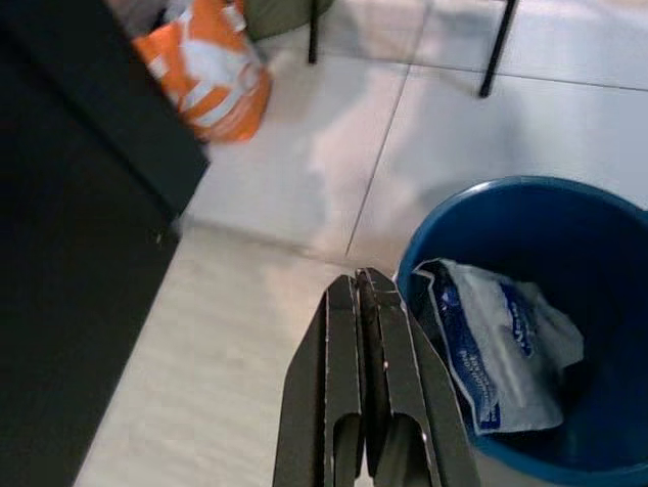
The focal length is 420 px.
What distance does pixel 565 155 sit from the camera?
794 mm

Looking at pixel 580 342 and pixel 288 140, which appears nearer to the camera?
pixel 580 342

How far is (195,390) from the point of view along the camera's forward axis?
70.9 centimetres

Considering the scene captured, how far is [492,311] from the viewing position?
473 millimetres

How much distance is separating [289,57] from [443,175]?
49.0 cm

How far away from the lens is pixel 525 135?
2.702ft

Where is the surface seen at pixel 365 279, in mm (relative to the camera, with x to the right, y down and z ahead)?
(9, 8, 95)

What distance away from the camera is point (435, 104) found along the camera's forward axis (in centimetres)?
88.9

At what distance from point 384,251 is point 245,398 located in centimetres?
35.0

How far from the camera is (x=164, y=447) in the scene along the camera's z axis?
2.228 ft

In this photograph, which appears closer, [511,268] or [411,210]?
[511,268]

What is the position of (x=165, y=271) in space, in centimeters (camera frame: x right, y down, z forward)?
(-30.5, 5.4, 80.8)

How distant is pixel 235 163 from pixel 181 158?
12.3 cm

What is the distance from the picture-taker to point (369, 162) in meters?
0.85

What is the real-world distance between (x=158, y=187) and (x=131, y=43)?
0.24 meters

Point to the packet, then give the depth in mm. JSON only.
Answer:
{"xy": [489, 340], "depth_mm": 438}

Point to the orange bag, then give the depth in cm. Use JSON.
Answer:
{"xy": [213, 69], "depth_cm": 74.6}

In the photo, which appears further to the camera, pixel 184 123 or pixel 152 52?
pixel 184 123

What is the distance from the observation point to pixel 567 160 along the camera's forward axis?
31.06 inches
